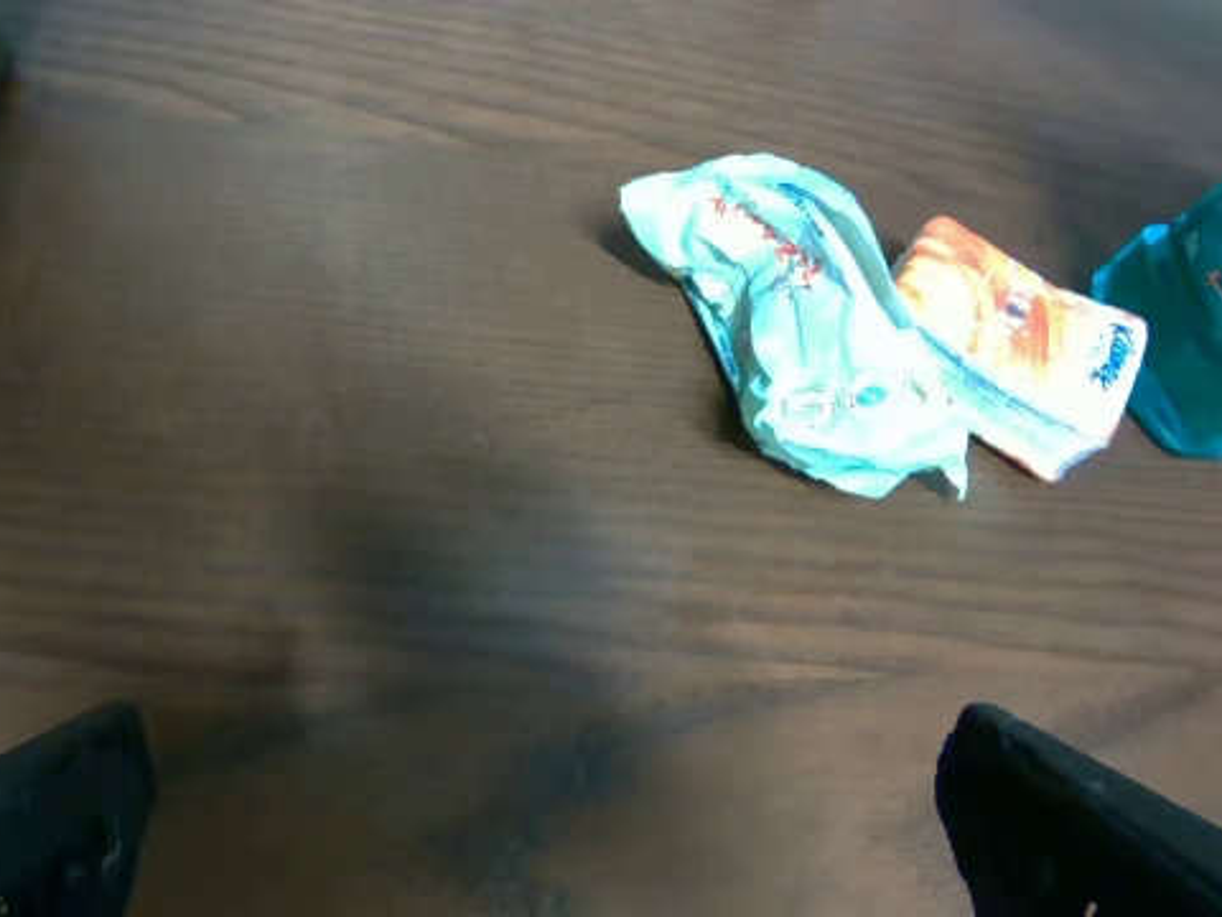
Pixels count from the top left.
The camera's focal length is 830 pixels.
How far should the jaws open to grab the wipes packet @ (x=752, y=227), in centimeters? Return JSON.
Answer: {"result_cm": 5.0}
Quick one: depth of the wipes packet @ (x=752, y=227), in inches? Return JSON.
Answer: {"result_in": 9.0}
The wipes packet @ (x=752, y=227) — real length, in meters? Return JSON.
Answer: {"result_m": 0.104}
